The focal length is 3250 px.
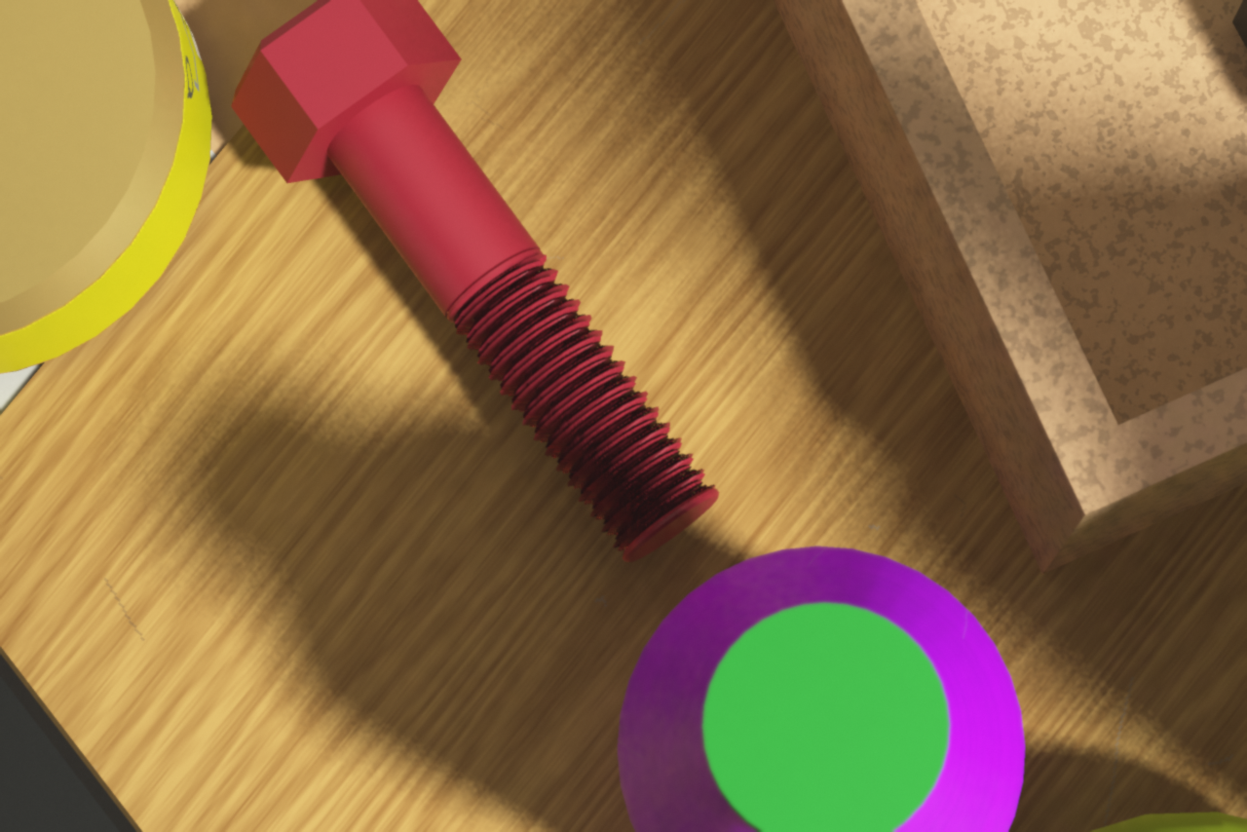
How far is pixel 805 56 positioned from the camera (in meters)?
0.552

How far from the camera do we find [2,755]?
53.6 centimetres

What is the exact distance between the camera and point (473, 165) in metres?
0.539

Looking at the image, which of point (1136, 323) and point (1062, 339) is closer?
point (1062, 339)

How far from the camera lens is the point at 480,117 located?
56.1cm

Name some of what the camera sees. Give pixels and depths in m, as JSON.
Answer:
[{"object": "bolt", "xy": [466, 248], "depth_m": 0.531}]

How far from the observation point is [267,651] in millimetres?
547

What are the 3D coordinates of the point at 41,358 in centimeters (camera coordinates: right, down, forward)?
(-9.8, -1.0, 54.9)

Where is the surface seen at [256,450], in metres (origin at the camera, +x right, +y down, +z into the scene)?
(-0.062, 0.006, 0.553)

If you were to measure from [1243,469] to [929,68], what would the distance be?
86 mm

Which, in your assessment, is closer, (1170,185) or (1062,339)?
(1062,339)

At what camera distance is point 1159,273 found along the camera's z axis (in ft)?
1.797

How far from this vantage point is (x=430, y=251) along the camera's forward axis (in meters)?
0.533

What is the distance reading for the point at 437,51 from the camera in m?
0.542

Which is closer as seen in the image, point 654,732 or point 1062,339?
point 654,732

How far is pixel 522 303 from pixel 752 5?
72 mm

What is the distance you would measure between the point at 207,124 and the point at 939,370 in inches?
5.17

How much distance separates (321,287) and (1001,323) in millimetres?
135
